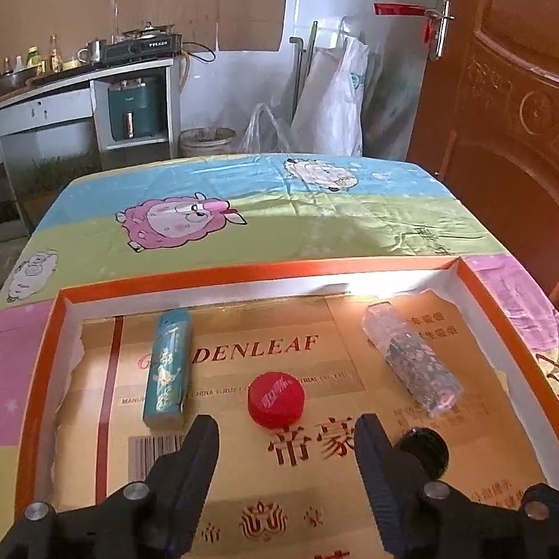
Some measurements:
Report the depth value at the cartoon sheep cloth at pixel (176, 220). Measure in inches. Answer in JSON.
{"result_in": 12.6}

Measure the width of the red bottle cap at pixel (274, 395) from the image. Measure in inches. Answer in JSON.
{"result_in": 1.1}

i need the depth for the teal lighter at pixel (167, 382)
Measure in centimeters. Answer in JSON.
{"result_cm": 17.7}

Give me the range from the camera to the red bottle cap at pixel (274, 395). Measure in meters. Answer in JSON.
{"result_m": 0.176}

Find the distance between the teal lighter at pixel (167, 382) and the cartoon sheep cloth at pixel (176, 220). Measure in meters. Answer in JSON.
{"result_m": 0.202}

